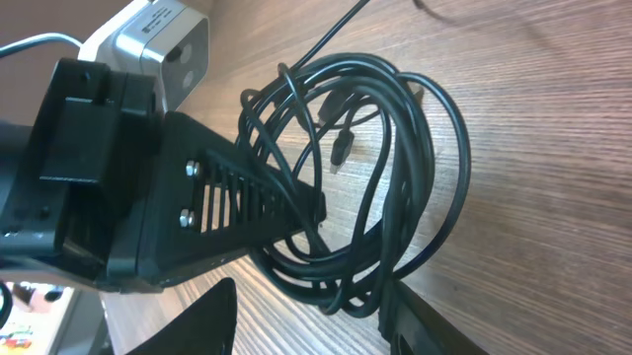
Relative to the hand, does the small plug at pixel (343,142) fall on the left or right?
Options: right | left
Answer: right
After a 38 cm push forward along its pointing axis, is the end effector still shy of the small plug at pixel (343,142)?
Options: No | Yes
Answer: No
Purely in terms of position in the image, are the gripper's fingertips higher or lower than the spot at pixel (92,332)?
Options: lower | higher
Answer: higher
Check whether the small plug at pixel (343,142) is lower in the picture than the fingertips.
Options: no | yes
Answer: no
